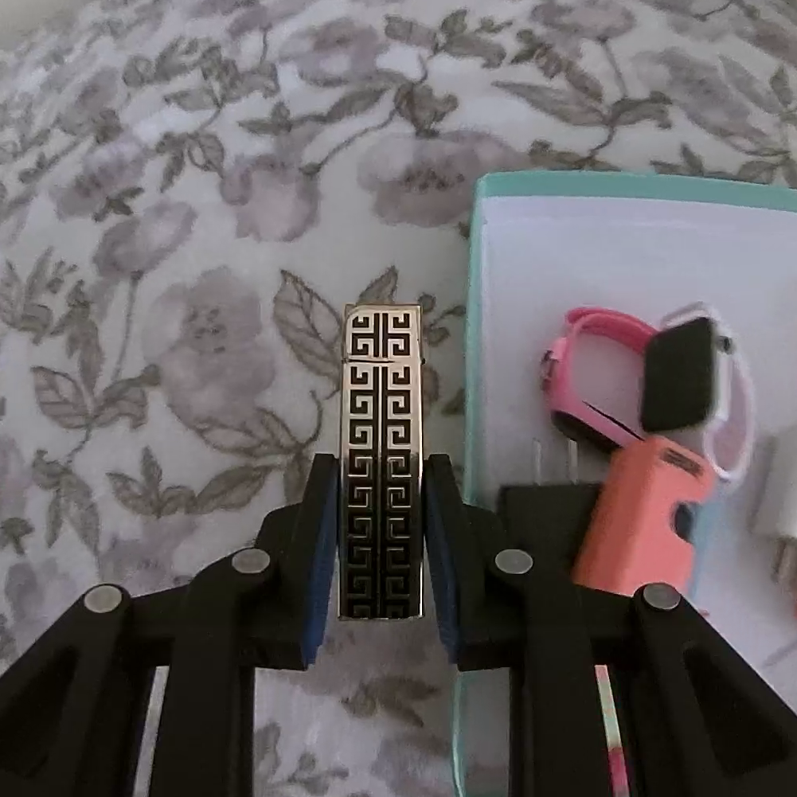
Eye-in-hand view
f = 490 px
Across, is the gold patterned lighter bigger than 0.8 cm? yep
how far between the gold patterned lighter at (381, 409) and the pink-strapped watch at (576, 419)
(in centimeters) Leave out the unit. 7.3
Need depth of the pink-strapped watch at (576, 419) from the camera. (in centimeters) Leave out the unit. 15.0
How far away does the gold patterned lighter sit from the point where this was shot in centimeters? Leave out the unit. 11.8
